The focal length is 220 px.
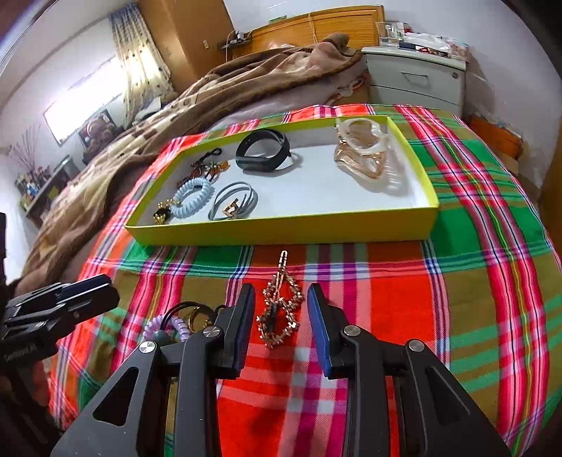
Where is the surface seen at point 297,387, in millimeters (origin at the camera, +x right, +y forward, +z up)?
(10, 98, -84)

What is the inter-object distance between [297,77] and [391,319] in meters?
0.702

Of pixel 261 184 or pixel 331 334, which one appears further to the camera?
pixel 261 184

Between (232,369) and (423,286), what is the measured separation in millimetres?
119

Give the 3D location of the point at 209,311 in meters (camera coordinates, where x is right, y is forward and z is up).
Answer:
(-0.048, 0.136, -0.051)

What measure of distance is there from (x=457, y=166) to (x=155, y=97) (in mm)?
2759

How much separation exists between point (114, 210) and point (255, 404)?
545mm

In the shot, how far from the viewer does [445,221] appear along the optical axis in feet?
0.439

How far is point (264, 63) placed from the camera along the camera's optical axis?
84.6 centimetres

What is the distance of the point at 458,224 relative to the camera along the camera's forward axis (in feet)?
0.418

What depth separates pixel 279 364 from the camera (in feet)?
0.359

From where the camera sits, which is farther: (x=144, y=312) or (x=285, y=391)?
(x=144, y=312)

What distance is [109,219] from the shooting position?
0.417 metres

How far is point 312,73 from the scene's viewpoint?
572 millimetres

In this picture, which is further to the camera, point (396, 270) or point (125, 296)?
point (125, 296)

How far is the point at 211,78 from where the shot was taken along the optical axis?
3.443 ft

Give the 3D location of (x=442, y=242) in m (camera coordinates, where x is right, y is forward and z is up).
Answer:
(0.119, 0.125, -0.004)

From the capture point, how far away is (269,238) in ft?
0.507

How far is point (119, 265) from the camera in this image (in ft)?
0.647

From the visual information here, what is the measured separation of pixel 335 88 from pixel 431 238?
706mm

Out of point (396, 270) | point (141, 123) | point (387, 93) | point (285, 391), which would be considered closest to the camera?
point (285, 391)

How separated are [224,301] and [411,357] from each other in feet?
0.384

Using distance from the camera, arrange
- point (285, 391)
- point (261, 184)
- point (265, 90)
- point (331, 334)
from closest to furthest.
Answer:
point (331, 334) < point (285, 391) < point (261, 184) < point (265, 90)
